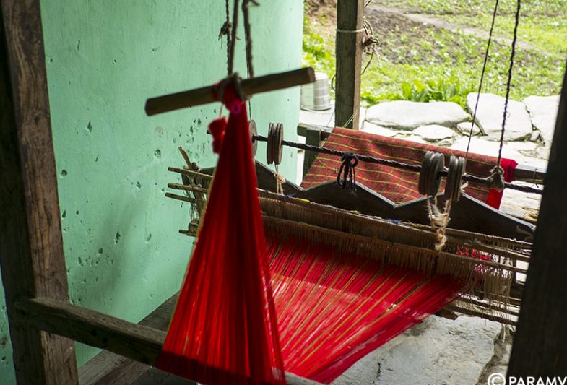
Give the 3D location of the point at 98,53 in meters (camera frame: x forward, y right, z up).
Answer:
(1.89, -0.59, 0.44)

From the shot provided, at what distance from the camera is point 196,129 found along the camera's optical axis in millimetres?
2508

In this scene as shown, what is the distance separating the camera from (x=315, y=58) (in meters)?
7.51

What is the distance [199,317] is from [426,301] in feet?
2.13

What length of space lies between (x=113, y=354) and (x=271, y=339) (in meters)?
0.91

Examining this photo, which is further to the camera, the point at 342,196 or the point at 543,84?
the point at 543,84

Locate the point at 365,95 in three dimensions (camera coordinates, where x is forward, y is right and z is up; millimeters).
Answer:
(6576, 921, 1082)

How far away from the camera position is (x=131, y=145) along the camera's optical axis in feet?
7.00

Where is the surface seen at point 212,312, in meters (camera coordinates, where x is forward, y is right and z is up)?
(1.17, -0.14, -0.23)

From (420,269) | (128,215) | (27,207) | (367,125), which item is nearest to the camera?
(27,207)

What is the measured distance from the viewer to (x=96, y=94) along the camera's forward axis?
1915 mm

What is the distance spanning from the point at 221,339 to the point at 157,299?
1385 mm

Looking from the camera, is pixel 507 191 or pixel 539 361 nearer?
pixel 539 361

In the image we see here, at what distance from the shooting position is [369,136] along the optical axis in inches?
94.4

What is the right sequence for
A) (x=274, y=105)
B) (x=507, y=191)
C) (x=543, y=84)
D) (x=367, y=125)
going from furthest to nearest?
(x=543, y=84) > (x=367, y=125) > (x=507, y=191) > (x=274, y=105)

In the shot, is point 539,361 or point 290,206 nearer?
point 539,361

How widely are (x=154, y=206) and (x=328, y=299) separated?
99cm

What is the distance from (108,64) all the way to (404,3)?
9.22 m

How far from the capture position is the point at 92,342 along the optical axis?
1.36 metres

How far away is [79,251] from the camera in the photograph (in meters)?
2.00

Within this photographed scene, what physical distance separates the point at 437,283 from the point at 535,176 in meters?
0.82

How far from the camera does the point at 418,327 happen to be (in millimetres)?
2813

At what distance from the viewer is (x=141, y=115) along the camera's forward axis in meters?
2.14
